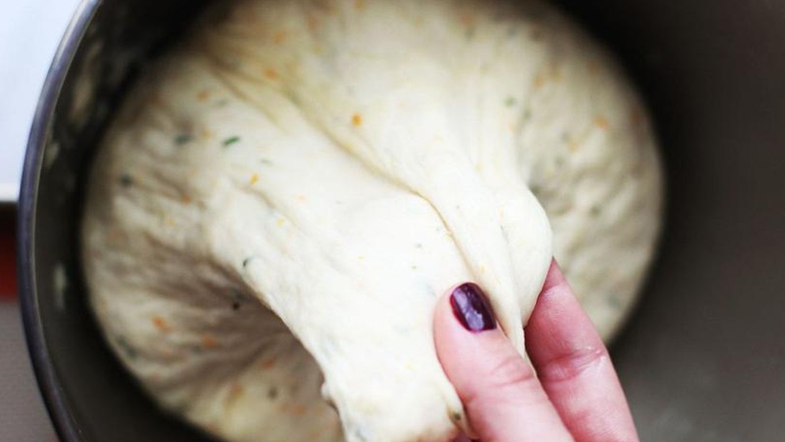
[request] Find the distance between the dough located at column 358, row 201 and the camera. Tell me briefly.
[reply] 41.3 centimetres.
